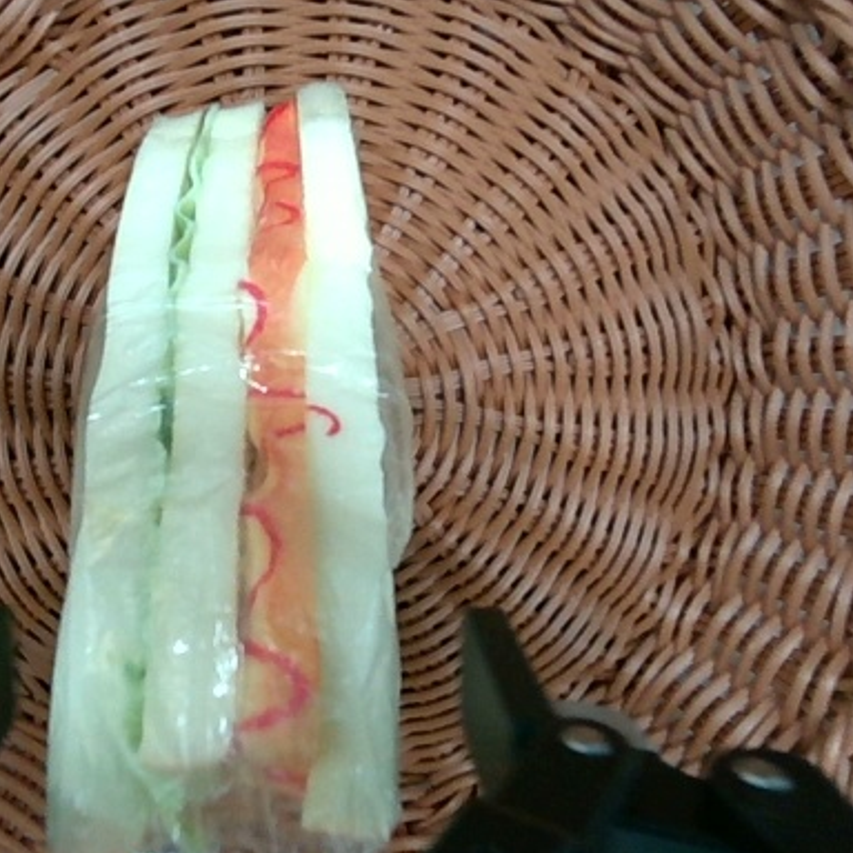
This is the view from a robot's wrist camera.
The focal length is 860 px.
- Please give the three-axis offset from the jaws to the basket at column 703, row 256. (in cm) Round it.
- right by 11 cm, up by 7 cm, forward by 7 cm
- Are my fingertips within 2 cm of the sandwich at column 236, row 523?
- no
